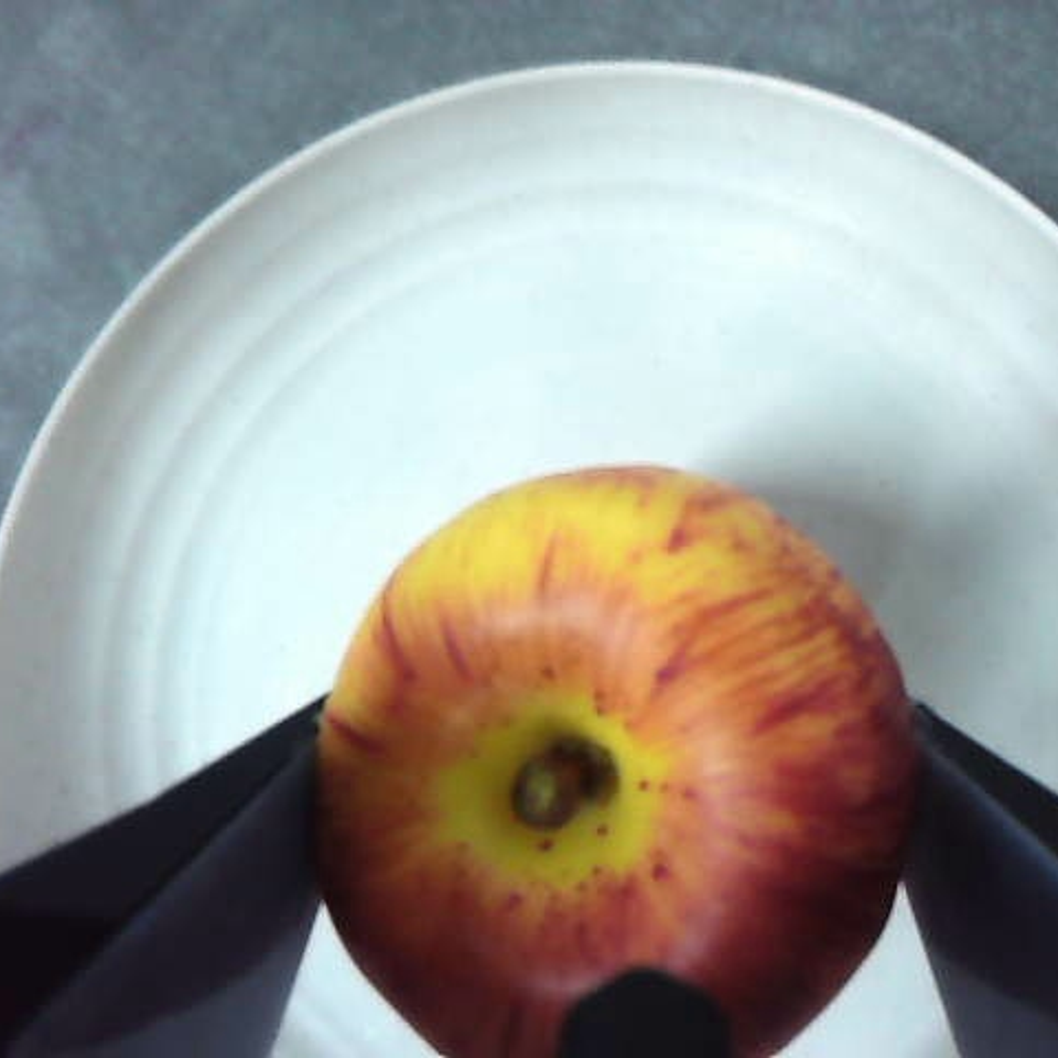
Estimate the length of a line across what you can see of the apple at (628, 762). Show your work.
True span ≈ 6.4 cm
Edge pixels: (318, 762), (918, 762)
Apparent span = 918 - 318 = 600 px
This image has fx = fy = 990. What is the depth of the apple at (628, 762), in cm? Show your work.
Distance = focal length * true span / apparent span = 990 * 6.4 / 600 = 10.6 cm
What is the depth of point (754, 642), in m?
0.095
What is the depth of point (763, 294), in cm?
17.0
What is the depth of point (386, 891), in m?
0.099
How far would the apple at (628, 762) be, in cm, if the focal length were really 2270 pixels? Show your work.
Distance = focal length * true span / apparent span = 2270 * 6.4 / 600 = 24.2 cm
